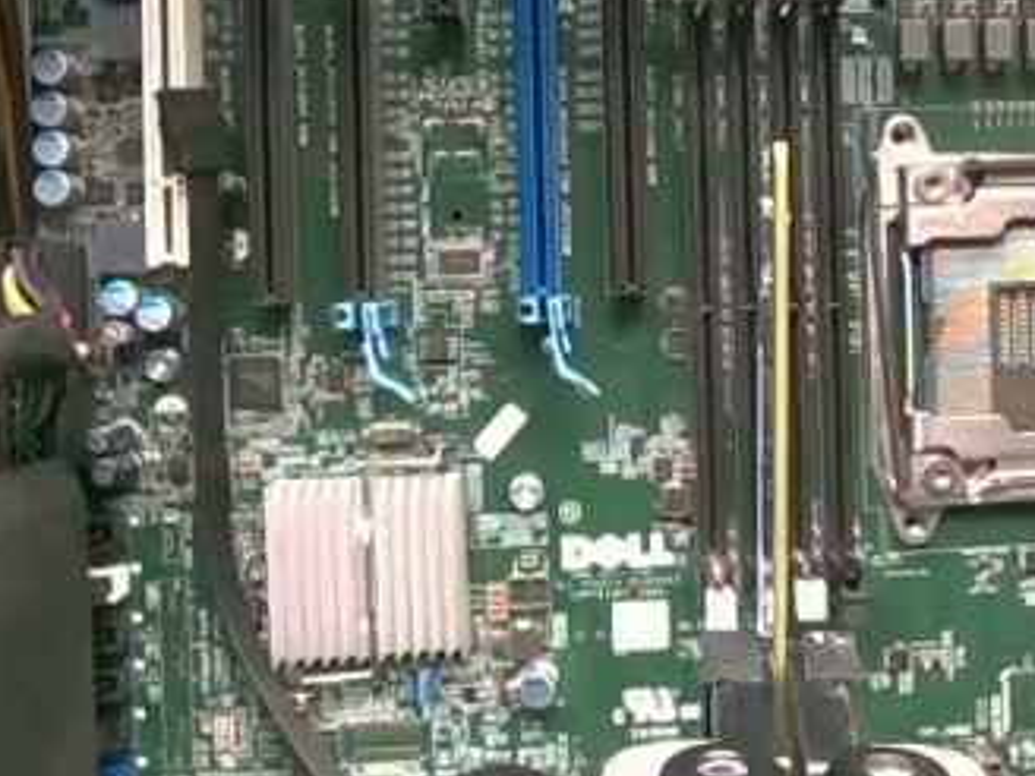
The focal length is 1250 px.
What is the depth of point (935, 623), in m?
0.30
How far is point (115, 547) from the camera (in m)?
0.28
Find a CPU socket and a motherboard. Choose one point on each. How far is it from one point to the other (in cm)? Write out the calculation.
CPU socket: pixel (1017, 269), depth ≈ 30.1 cm
Motherboard: pixel (736, 247), depth ≈ 29.5 cm
Difference across the image ≈ 6.8 cm
Depth difference = 30.1 − 29.5 = 0.6 cm
Straight-line distance = √(difference across the image² + depth difference²) = √(6.8² + 0.6²) = 6.8 cm
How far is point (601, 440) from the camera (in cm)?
29.4
